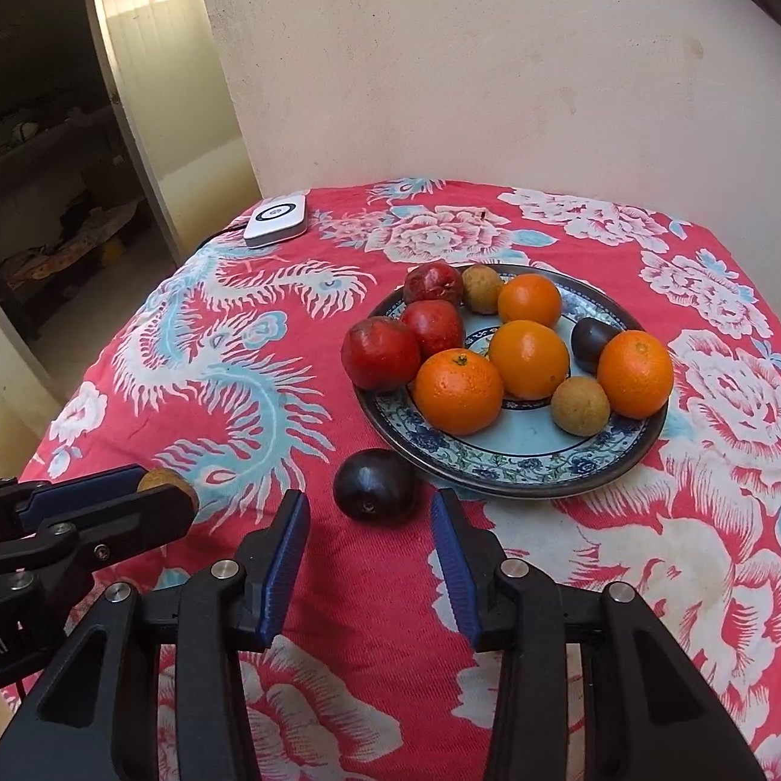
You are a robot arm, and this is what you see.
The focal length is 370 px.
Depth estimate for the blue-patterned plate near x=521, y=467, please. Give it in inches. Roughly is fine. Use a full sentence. Looking through the camera, the blue-patterned plate near x=521, y=467 is about 5 inches away.
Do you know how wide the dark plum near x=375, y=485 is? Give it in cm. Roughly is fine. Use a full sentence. The width across the dark plum near x=375, y=485 works out to 3 centimetres.
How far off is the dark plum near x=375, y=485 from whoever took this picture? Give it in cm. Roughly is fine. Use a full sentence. The distance between the lens and the dark plum near x=375, y=485 is 12 centimetres.
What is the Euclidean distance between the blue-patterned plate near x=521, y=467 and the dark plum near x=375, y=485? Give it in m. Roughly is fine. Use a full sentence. As the crow flies, the blue-patterned plate near x=521, y=467 to the dark plum near x=375, y=485 is 0.05 metres.
